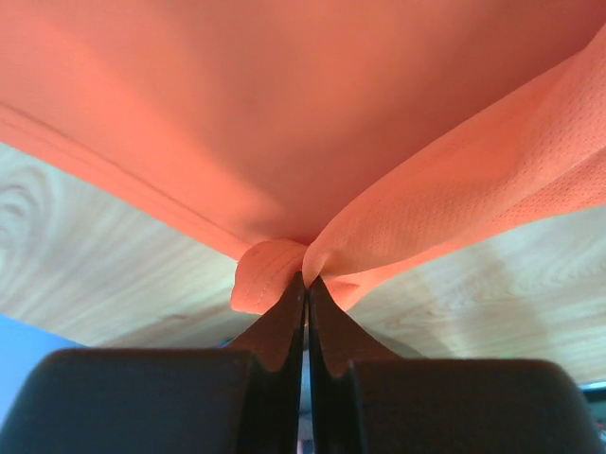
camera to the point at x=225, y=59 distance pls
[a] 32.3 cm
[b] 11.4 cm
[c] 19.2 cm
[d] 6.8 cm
[b] 11.4 cm
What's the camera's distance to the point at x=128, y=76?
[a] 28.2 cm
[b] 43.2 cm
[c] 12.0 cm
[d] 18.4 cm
[c] 12.0 cm
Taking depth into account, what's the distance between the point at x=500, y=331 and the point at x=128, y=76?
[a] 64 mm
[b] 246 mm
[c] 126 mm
[b] 246 mm
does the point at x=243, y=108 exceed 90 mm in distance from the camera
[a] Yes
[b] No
[a] Yes
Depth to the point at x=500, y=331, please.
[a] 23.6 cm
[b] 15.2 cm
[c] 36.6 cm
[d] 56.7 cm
[a] 23.6 cm
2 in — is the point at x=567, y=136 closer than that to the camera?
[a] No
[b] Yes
[a] No
